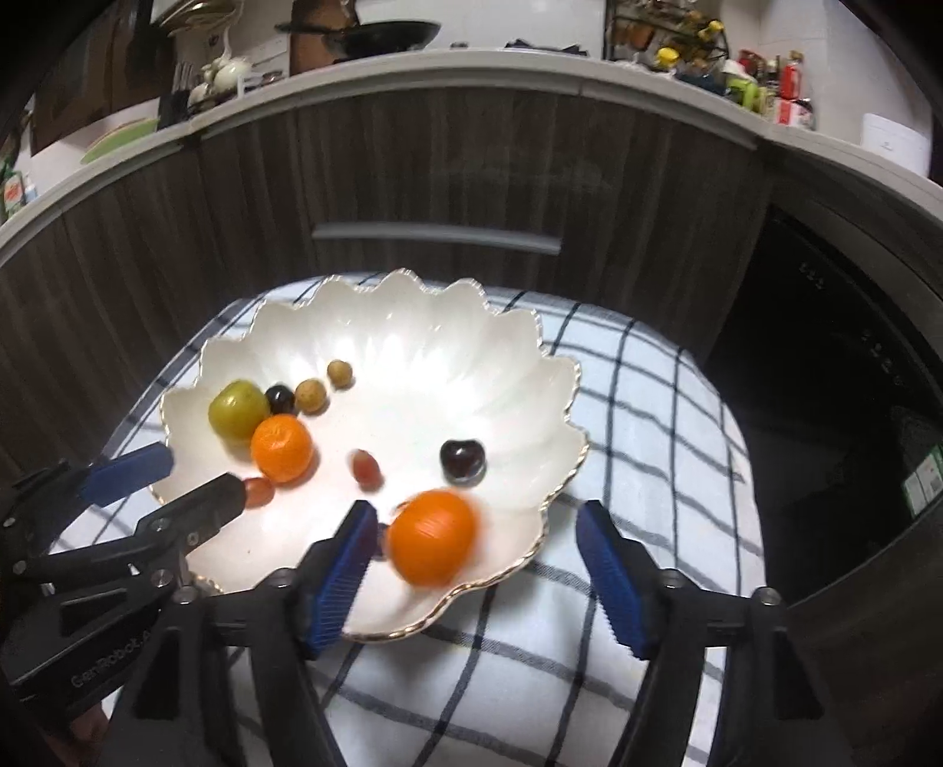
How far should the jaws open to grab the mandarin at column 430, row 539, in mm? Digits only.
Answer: 38
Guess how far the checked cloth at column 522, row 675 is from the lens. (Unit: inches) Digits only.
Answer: 6
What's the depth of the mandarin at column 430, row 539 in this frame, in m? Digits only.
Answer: 0.15
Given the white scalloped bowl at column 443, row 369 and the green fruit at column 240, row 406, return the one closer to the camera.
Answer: green fruit
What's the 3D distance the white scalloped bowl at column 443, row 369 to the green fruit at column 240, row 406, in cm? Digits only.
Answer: 16
